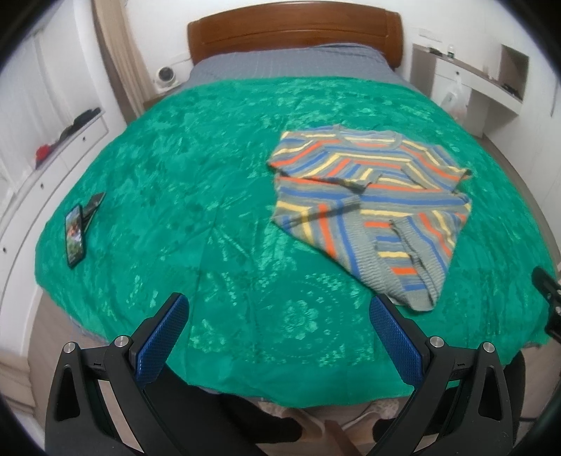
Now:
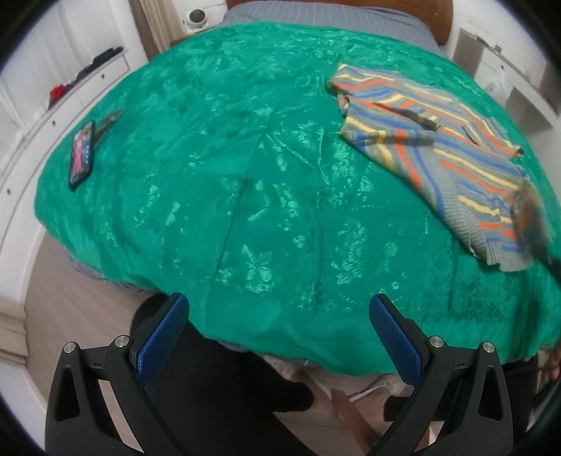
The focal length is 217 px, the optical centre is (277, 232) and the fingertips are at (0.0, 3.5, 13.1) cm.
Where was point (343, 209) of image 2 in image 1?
[271, 287]
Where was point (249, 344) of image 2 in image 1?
[218, 387]
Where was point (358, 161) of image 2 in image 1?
[285, 243]
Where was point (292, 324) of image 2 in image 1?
[243, 372]
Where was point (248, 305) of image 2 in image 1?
[212, 361]
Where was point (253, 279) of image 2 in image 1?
[213, 343]
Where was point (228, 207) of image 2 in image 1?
[190, 293]
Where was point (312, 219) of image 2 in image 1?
[248, 298]
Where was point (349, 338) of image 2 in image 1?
[287, 381]
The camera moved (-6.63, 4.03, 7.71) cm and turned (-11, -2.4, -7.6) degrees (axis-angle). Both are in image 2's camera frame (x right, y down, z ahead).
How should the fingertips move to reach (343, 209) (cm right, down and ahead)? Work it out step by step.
In image 1: (271, 287)
Lens distortion: small
With the camera's turn undone = (271, 287) rotated by (11, 2.4, 7.6) degrees = (276, 244)
Disparity in x = 276 - 343 = -67 px
Pixels from centre = 276 - 277 = -1 px
Depth = (focal length * move right - pixels from centre * move ahead) / disparity = (217 * (-6.63) - (-1) * 7.71) / (-67) = (-1438.71 - (-7.71)) / (-67) = -1431 / (-67) = 21.4 cm
Right of the camera ≈ 6.6 cm
Down from the camera ≈ -2.4 cm
From the fingertips = (right, down, depth) - fingertips = (6.6, -2.4, 21.4) - (0.0, 3.5, 13.1) = (6.6, -5.9, 8.3) cm
Is that point where the fingertips would close? no
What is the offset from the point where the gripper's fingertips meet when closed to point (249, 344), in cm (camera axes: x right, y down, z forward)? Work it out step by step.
In image 1: (218, 387)
Lens distortion: too large to triangulate
Estimated depth ≈ 19.0 cm
Right of the camera ≈ -2.8 cm
Down from the camera ≈ 10.9 cm
From the fingertips = (right, down, depth) - fingertips = (-2.8, 10.9, 19.0) - (0.0, 3.5, 13.1) = (-2.8, 7.4, 5.9) cm
Is that point where the fingertips would close? no
